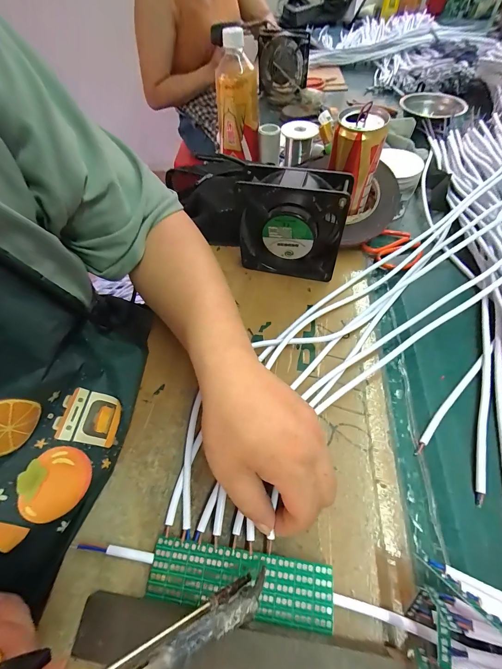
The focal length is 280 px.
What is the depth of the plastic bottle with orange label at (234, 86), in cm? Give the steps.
Edge pixels: (235, 27), (241, 160)
Physical size ≈ 22.0 cm
Size in pixels = √((241 − 235)² + (160 − 27)²) = 133 px
Distance from the camera = focal length × physical size / size in pixels = 280 × 22.0 / 133 = 46.3 cm
